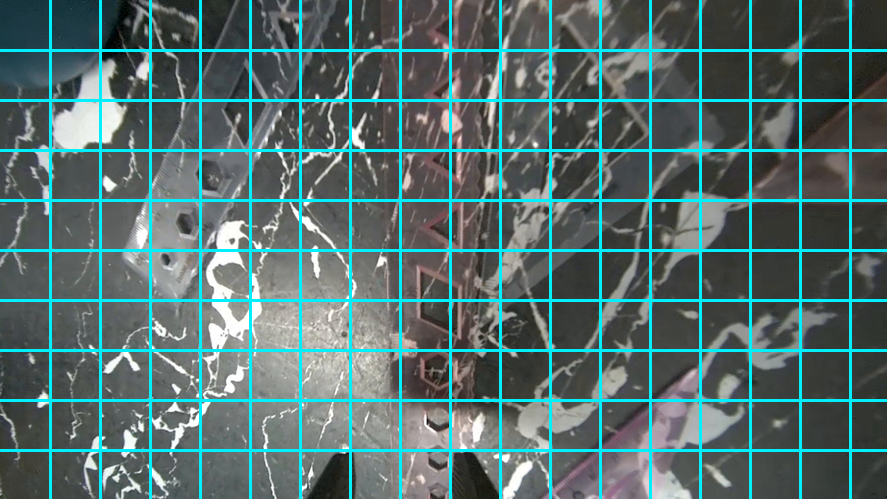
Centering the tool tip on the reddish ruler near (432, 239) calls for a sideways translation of 0.004 m right.
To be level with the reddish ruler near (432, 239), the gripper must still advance 0.048 m.
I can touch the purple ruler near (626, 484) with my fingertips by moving 0.076 m right, 0.028 m down and 0.016 m forward.
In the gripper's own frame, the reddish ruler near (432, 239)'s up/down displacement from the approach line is 0.049 m up.
